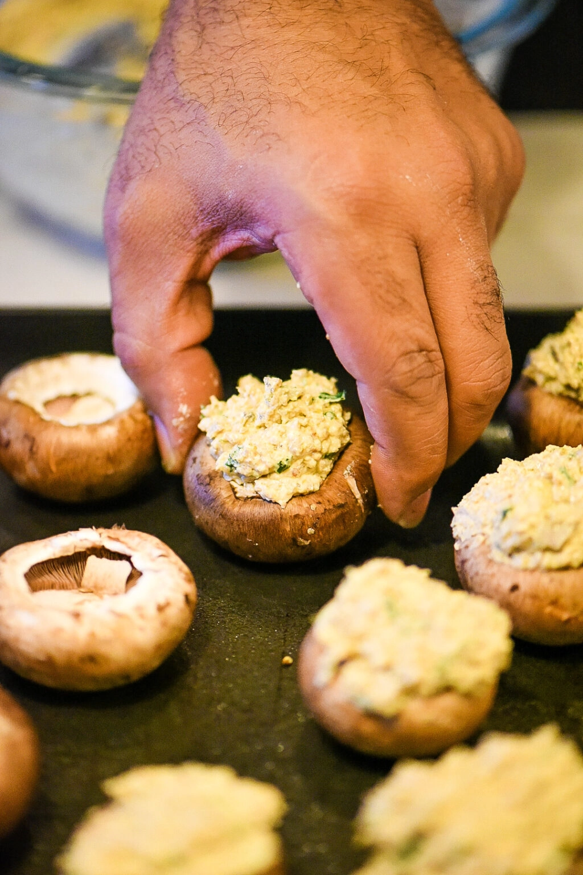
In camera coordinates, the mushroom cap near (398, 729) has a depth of 29.7 centimeters.
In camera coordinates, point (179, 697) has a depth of 32.9 centimeters.
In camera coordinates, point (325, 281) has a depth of 33.9 centimeters.
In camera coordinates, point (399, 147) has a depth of 34.7 centimeters.
